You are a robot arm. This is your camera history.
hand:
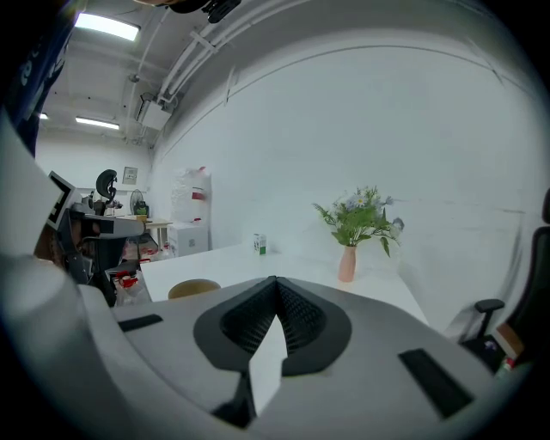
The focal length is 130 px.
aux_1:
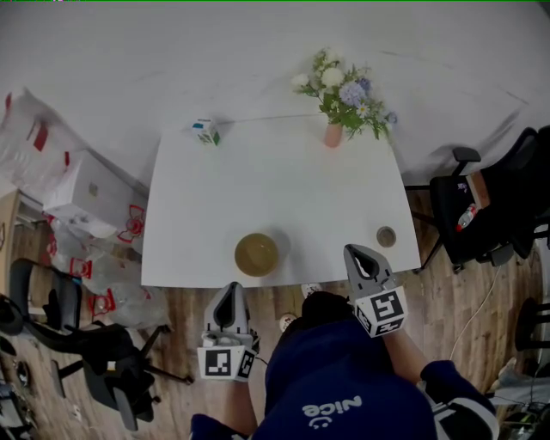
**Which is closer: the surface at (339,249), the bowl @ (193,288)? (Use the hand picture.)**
The bowl @ (193,288)

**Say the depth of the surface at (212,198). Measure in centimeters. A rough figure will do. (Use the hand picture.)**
Approximately 108cm

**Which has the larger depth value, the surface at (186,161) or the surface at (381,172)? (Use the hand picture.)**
The surface at (186,161)

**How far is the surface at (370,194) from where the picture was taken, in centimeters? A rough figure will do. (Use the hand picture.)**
Approximately 30cm

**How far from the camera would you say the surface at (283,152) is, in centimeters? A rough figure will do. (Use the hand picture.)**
Approximately 71cm

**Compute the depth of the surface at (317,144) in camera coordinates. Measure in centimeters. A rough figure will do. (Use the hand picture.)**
Approximately 61cm

